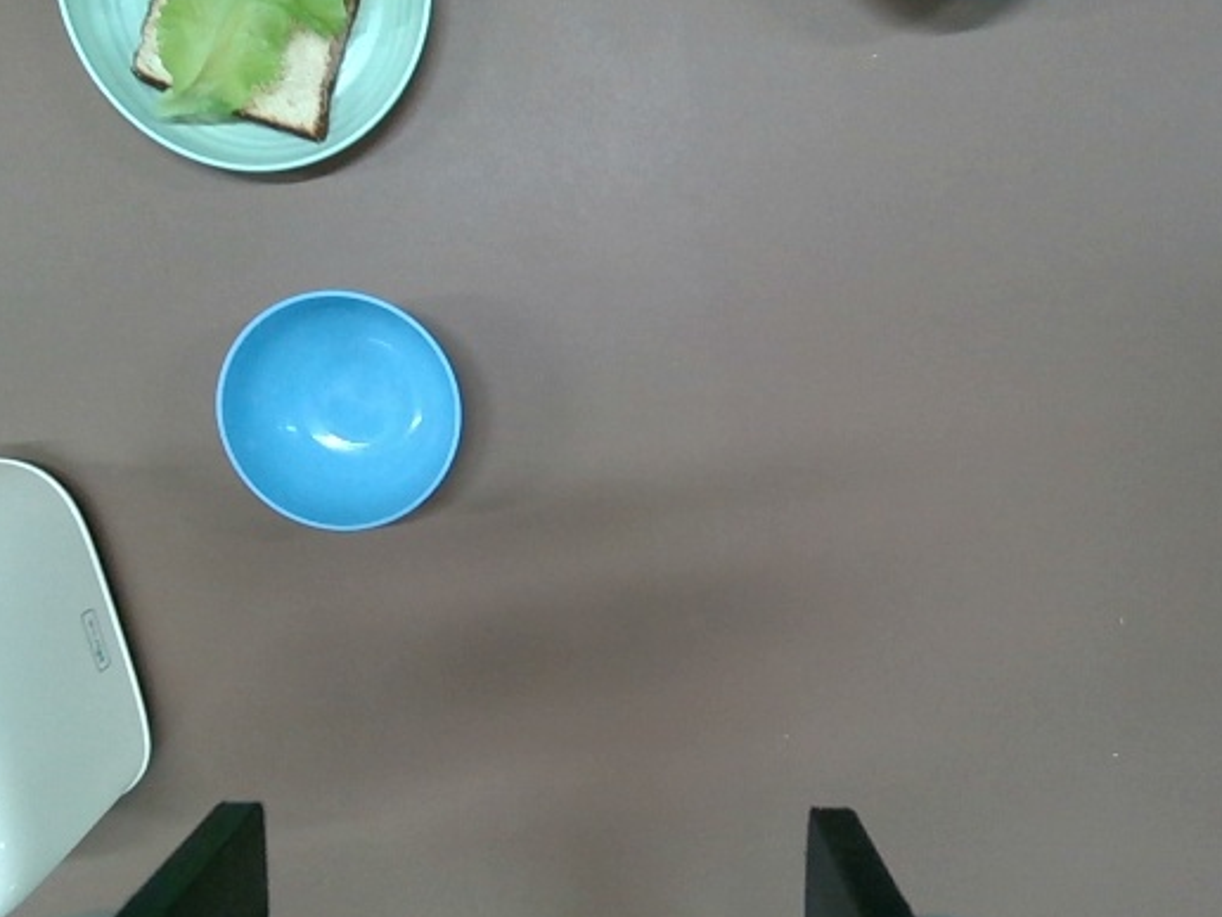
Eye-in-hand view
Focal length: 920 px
Let's figure out how wide the blue bowl at column 337, row 392 is. I need it in cm. Answer in a sentence.
Answer: The estimated width of the blue bowl at column 337, row 392 is 13.4 centimeters.
